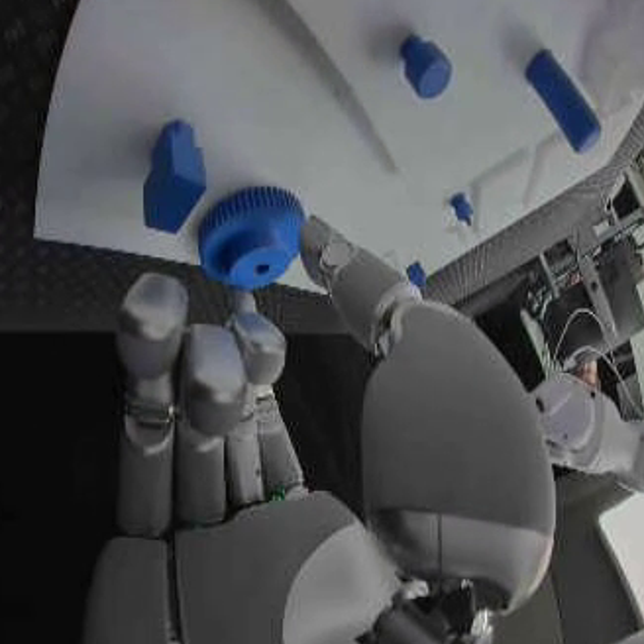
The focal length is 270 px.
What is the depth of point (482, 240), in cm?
29.1
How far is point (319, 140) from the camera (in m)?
0.102
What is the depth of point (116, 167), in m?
0.074
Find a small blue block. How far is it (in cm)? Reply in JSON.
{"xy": [173, 175], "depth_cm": 6.2}
